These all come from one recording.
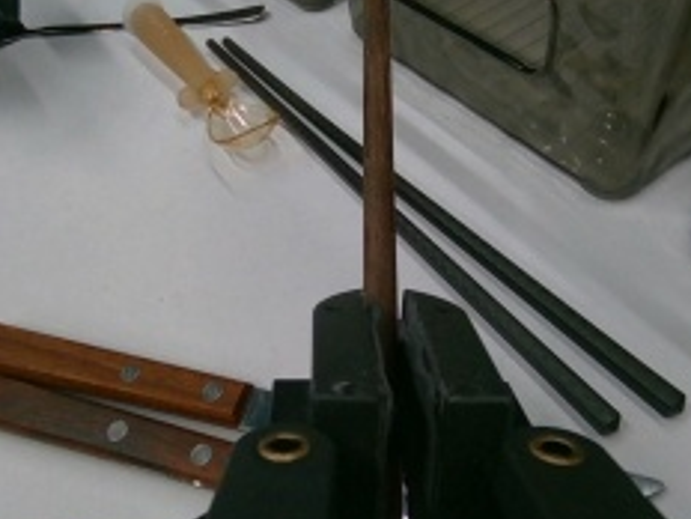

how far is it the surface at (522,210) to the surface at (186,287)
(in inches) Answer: 4.5 in.
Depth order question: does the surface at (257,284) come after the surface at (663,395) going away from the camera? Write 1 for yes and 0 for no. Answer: 1
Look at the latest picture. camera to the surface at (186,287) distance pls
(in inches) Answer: 8.5 in.
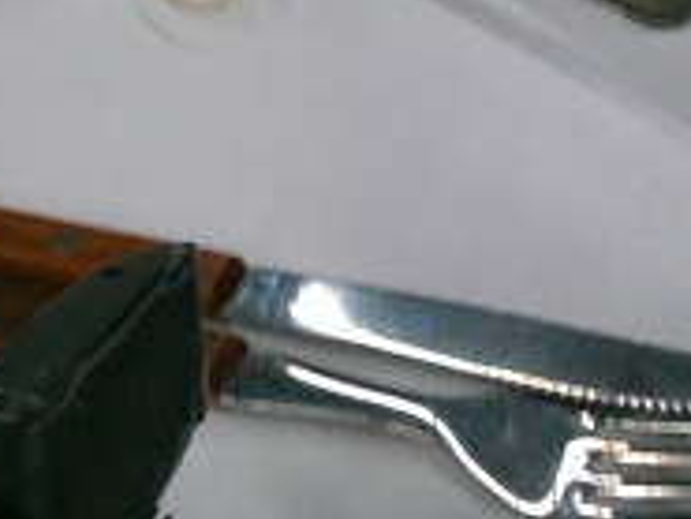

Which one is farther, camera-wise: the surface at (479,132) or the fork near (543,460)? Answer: The surface at (479,132).
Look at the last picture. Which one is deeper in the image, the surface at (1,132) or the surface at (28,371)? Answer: The surface at (1,132).
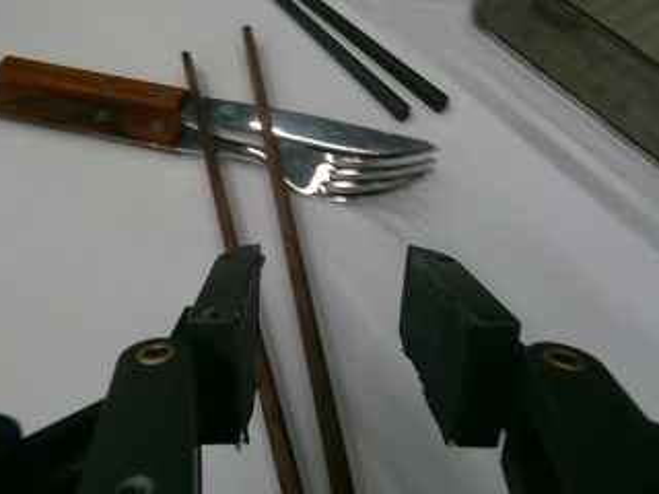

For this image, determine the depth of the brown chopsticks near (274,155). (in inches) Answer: 7.2 in.
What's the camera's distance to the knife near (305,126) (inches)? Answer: 7.5 in.
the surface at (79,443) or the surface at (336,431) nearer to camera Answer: The surface at (79,443).
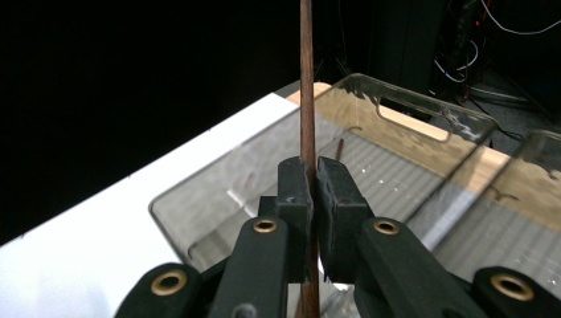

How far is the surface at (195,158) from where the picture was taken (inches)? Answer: 15.1 in.
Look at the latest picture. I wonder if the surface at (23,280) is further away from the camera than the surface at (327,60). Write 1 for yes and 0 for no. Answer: 0
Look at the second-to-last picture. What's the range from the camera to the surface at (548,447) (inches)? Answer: 2.3 in.
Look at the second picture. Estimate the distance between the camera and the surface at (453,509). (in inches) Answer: 5.3 in.
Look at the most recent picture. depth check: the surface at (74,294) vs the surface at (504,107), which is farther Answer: The surface at (504,107).
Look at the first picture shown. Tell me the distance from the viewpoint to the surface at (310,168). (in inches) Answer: 9.6 in.
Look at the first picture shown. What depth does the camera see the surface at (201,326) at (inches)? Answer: 8.1 in.
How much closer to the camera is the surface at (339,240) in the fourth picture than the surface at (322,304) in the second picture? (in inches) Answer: 3.3 in.
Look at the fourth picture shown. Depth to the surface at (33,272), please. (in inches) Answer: 11.5 in.
